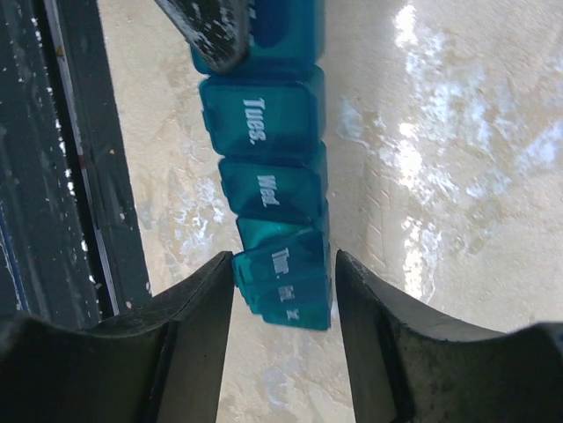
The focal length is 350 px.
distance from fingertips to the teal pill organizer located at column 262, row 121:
2.4 inches
